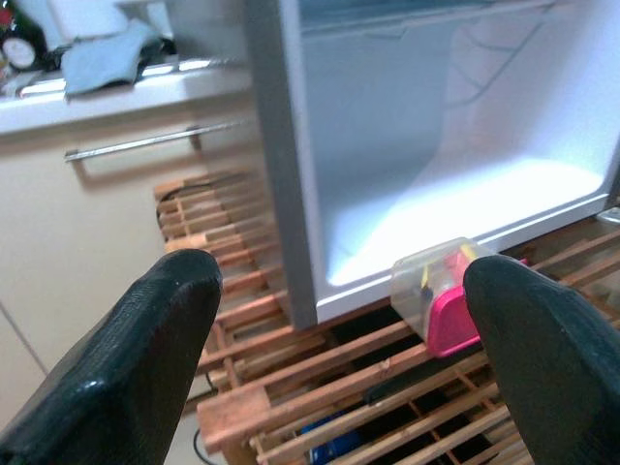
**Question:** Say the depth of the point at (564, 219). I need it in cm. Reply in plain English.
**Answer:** In this image, the depth of the point at (564, 219) is roughly 42.9 cm.

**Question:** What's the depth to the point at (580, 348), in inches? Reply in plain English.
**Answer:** From where the picture was taken, the point at (580, 348) is about 2.4 in away.

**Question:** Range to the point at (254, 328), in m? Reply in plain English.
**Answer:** Looking through the camera, the point at (254, 328) is about 0.375 m away.

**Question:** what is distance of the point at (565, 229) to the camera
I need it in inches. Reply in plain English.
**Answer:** Along the camera's viewing axis, the point at (565, 229) is 17.8 in out.

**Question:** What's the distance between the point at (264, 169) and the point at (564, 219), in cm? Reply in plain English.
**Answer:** Measured point to point, the point at (264, 169) and the point at (564, 219) are 35.4 cm apart.

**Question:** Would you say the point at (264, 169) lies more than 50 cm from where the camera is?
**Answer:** nope

